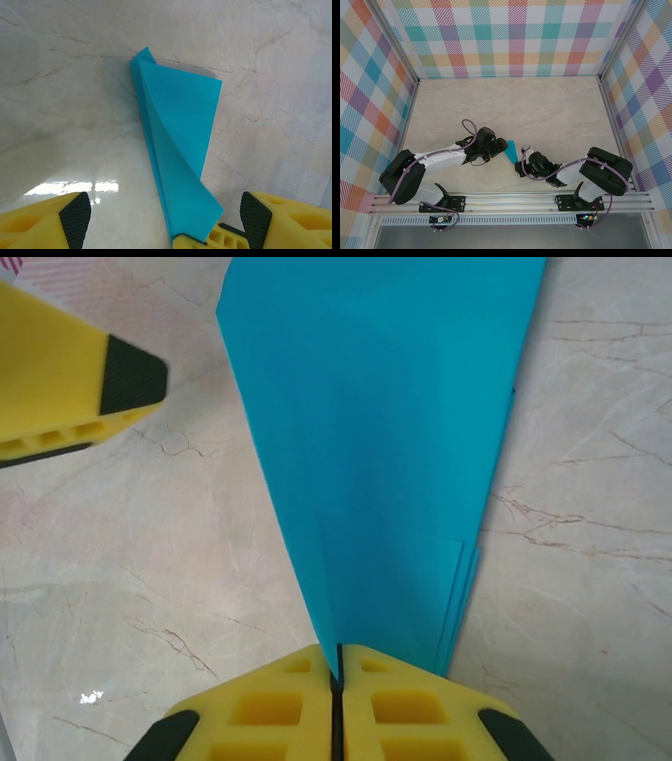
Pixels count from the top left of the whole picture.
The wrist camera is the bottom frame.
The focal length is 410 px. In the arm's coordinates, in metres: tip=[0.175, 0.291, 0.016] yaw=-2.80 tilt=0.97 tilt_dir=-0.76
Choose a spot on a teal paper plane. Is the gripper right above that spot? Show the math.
Teal paper plane: at (380, 447)
Spot straight below the gripper: (358, 665)
Error right in the image ≈ 0.012 m
Error up in the image ≈ 0.055 m
Image right, in the arm's axes = (cos(yaw), sin(yaw)) = (cos(-2.80), sin(-2.80)) = (-0.942, -0.335)
Image up, in the arm's axes = (-sin(yaw), cos(yaw)) = (0.335, -0.942)
Move = error right × image right + error up × image up = 0.012 × (-0.942, -0.335) + 0.055 × (0.335, -0.942) = (0.007, -0.056) m
Target = tip + move = (0.175, 0.291) + (0.007, -0.056) = (0.182, 0.235) m
Distance to move = √(0.007² + (-0.056)²) = 0.056 m
Lined up (within 0.02 m)? 0.056 ≥ 0.02, so no
